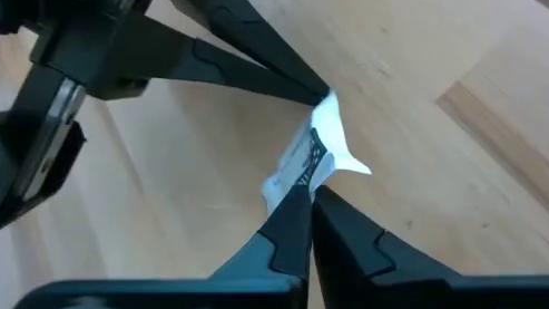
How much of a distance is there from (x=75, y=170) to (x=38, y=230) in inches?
2.01

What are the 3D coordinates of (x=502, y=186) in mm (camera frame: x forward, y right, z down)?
(109, 70, 10)

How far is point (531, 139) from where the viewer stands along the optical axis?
0.350ft

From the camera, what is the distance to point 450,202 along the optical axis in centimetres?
11.6

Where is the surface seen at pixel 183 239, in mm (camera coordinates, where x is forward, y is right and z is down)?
(174, -43, 40)

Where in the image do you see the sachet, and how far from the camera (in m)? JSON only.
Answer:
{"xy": [312, 162], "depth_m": 0.118}

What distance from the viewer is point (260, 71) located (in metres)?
0.132

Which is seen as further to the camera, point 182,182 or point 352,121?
point 182,182

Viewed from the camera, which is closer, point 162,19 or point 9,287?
point 162,19

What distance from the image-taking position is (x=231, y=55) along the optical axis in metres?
0.128

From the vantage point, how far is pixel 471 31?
120 millimetres

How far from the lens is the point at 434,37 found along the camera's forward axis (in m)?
0.126

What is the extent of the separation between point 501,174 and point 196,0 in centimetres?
11.2

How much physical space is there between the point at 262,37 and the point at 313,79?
0.98 inches

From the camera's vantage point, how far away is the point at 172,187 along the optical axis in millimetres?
182

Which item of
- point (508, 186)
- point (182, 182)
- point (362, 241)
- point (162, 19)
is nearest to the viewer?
point (362, 241)

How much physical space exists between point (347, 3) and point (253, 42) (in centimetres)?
4.7

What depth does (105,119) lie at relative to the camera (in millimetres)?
220
